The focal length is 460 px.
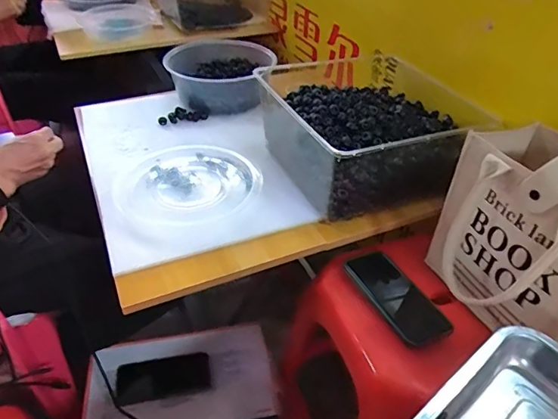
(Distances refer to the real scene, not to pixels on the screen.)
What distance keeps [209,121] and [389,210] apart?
0.413 m

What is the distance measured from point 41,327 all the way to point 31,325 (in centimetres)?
1.6

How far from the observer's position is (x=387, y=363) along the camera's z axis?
595 mm

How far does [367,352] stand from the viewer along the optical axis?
0.611 meters

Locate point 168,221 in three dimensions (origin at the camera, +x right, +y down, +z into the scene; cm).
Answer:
(-17.3, 1.8, 71.2)

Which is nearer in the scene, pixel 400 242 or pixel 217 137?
pixel 400 242

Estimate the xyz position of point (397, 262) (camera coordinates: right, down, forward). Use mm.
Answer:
(182, 82, 701)

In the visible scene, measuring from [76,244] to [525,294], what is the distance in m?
0.680

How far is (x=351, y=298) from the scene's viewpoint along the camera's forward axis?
0.653 m

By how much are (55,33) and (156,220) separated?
749 millimetres

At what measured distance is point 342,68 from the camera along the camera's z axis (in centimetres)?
105.8

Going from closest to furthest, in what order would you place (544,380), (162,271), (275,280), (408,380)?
(544,380)
(408,380)
(162,271)
(275,280)

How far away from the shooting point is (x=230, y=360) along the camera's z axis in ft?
2.791

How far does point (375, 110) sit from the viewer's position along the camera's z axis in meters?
0.738

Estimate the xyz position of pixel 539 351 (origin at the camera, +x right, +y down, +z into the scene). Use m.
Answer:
(0.257, 0.140, 0.449)

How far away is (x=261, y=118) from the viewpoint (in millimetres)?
865

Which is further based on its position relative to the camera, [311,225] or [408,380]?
[311,225]

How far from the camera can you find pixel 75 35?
3.932ft

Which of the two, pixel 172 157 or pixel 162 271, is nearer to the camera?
pixel 162 271

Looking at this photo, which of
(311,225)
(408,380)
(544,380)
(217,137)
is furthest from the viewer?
(217,137)

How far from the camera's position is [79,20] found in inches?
47.25

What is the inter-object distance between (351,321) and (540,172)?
306 millimetres

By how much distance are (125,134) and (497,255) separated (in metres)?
0.695
